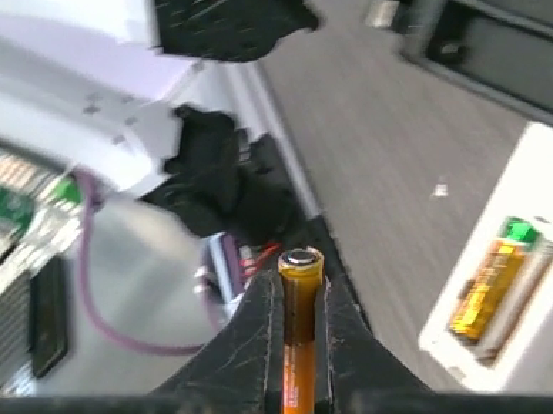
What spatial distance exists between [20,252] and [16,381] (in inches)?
8.35

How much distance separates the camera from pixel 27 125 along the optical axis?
425 mm

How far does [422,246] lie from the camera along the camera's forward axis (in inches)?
18.20

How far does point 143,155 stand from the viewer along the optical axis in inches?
17.77

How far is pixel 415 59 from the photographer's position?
19.2cm

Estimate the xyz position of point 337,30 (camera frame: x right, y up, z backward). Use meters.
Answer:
(0.063, 0.181, -0.631)

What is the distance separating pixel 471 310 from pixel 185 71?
2.243 ft

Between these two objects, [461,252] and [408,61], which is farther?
[461,252]

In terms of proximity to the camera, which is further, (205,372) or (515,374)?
(515,374)

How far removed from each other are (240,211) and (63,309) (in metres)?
0.38

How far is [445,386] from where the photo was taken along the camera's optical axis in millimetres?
408

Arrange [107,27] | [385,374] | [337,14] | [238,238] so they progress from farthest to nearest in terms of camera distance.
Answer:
1. [337,14]
2. [238,238]
3. [107,27]
4. [385,374]

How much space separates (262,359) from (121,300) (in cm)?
66.8

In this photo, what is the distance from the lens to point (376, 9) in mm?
198

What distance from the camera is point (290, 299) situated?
0.12m

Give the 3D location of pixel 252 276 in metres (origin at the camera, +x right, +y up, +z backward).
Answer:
(-0.021, -0.065, -0.577)

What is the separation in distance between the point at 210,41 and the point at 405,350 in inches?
10.20

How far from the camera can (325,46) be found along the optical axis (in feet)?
2.09

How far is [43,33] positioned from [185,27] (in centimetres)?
48.3

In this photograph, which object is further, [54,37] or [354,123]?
[54,37]

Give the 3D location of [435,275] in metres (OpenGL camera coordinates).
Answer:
(0.117, -0.050, -0.446)

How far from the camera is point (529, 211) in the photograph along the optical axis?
7.12 inches

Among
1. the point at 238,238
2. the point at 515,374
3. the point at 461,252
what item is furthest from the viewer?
the point at 238,238
